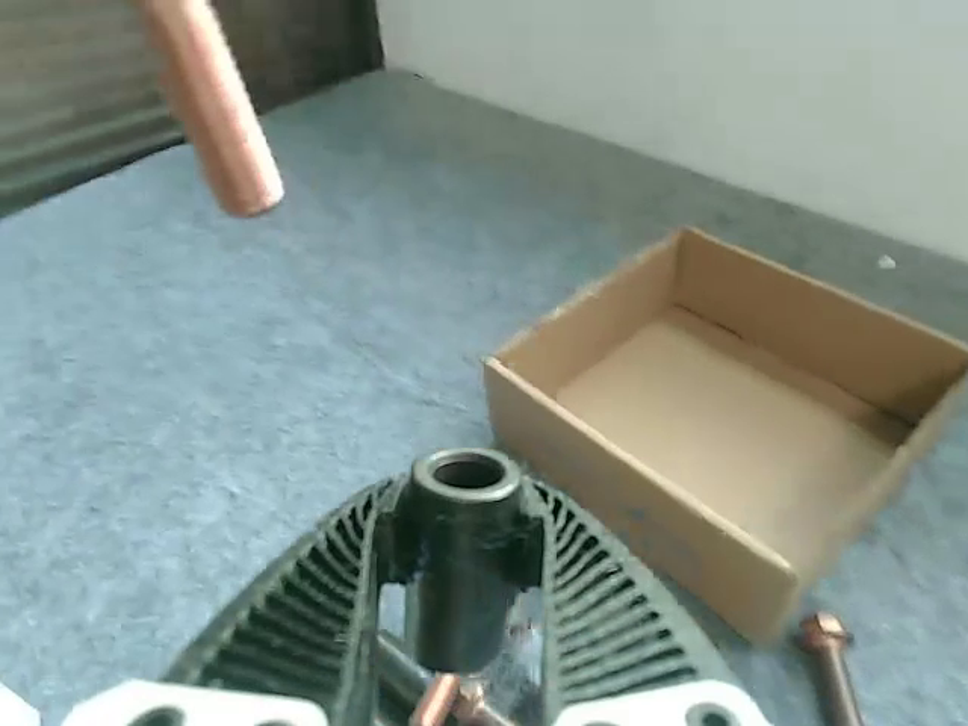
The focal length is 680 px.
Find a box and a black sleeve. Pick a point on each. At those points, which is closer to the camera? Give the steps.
Box: pixel (741, 431), depth ≈ 33.2 cm
Black sleeve: pixel (462, 557), depth ≈ 11.0 cm
Depths: 11.0 < 33.2
Answer: black sleeve
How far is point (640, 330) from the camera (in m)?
0.391
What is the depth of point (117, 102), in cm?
61.5
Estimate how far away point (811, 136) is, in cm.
45.7
